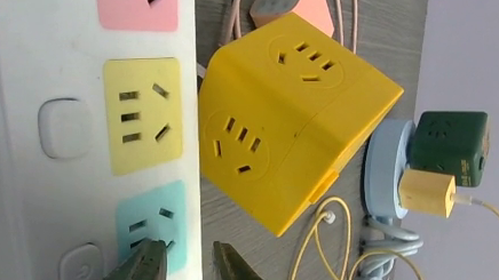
Q: With scissors working down from the picture's top, which of the pink plug at <300, 1> or the yellow cube adaptor at <294, 133> do they reach first?
A: the pink plug
Q: Suppose the pink plug at <300, 1> is slid to the right in the camera's view while the gripper stays still. Relative to the gripper, is the pink plug at <300, 1> moving away from it or toward it?
A: away from it
